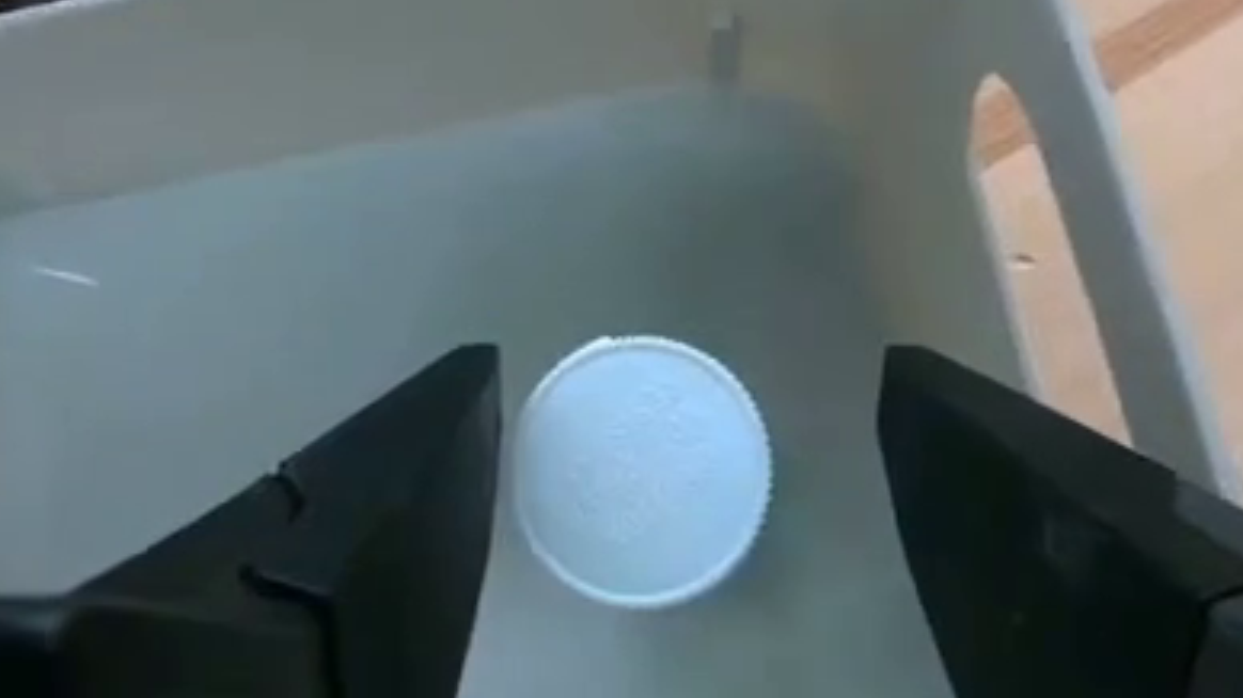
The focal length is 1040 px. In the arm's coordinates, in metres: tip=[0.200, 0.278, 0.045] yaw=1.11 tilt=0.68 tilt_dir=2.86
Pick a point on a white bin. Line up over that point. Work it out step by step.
White bin: at (648, 75)
Spot straight below the gripper: (732, 450)
Error right in the picture: about -0.011 m
Error up in the picture: about 0.060 m
Picture right, in the arm's axes = (cos(yaw), sin(yaw)) = (cos(1.11), sin(1.11)) = (0.445, 0.896)
Picture up, in the arm's axes = (-sin(yaw), cos(yaw)) = (-0.896, 0.445)
Move = error right * picture right + error up * picture up = -0.011 * (0.445, 0.896) + 0.060 * (-0.896, 0.445) = (-0.059, 0.017) m
New position = tip + move = (0.200, 0.278) + (-0.059, 0.017) = (0.141, 0.295) m
Distance to move = sqrt((-0.059)^2 + 0.017^2) = 0.061 m
Lined up before the move (within 0.02 m)? 0.061 >= 0.02, so no
